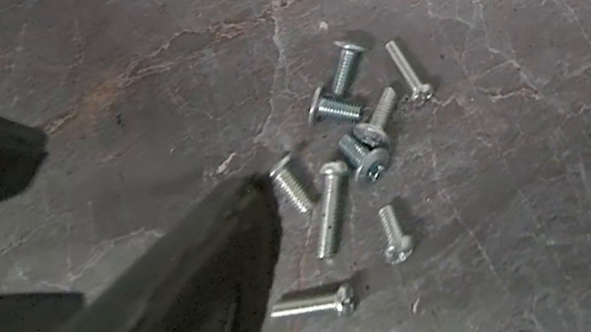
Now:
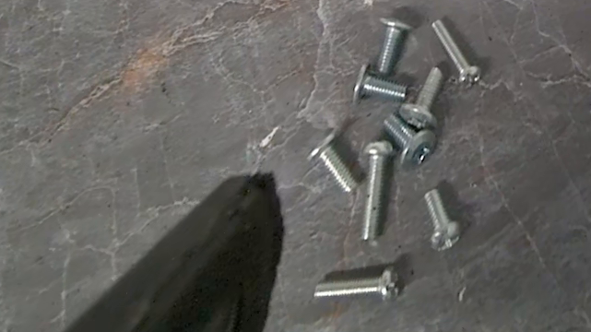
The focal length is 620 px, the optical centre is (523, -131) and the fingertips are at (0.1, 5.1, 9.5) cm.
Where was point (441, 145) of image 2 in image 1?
[395, 162]
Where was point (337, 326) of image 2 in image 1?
out of view
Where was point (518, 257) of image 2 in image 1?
[470, 267]
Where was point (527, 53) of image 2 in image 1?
[478, 69]
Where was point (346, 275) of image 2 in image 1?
[303, 294]
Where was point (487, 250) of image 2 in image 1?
[439, 261]
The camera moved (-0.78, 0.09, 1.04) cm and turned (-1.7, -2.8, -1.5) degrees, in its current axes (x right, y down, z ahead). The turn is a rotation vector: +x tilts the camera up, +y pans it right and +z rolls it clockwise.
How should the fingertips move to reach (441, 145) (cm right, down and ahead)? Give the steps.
Match in image 1: (395, 162)
Lens distortion: small
With the camera's turn undone = (395, 162) rotated by (1.7, 2.8, 1.5) degrees = (421, 134)
Shift in x = 421 - 441 = -20 px
Pixels from centre = 421 - 523 = -102 px
Depth = (focal length * move right - pixels from centre * move ahead) / shift = (620 * (-0.78) - (-102) * 1.04) / (-20) = (-483.6 - (-106.08)) / (-20) = -377.52 / (-20) = 18.9 cm
Right of the camera ~ -2.5 cm
Down from the camera ~ 7.8 cm
From the fingertips = (right, down, depth) - fingertips = (-2.5, 7.8, 18.9) - (0.1, 5.1, 9.5) = (-2.6, 2.7, 9.4) cm
Between the fingers? no
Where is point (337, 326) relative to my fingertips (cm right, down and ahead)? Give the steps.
Match in image 1: out of view, so can't triangulate
Estimated depth ~ 16.4 cm
Right of the camera ~ -4.9 cm
Down from the camera ~ 11.3 cm
From the fingertips = (right, down, depth) - fingertips = (-4.9, 11.3, 16.4) - (0.1, 5.1, 9.5) = (-5.0, 6.2, 6.9) cm
Between the fingers? no
